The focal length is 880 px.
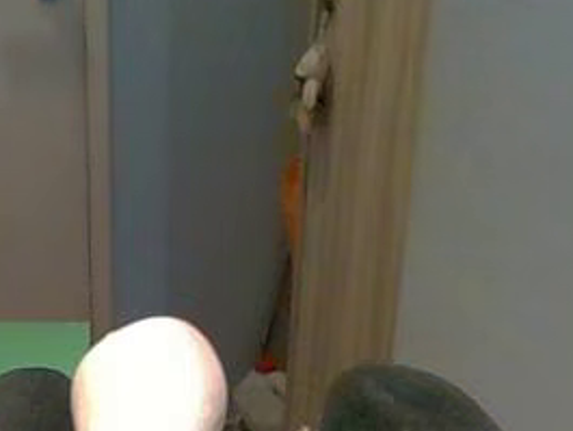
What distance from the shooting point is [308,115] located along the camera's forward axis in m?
1.15

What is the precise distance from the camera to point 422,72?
29.46 inches

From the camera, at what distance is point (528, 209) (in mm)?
617

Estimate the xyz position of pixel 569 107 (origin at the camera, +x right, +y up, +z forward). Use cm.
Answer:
(16.8, 6.3, 58.1)

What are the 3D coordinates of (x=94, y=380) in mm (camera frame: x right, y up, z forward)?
(-19, -16, 85)

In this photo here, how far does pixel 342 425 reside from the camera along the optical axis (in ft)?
0.30

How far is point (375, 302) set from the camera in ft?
3.52

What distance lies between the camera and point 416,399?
8.7cm

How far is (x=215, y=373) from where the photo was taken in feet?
0.28

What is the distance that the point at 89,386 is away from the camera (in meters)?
0.08

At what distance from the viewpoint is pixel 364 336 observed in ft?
3.60

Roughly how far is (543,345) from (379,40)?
0.53 metres

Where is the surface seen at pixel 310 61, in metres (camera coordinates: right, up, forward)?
(0.026, 0.190, 1.159)
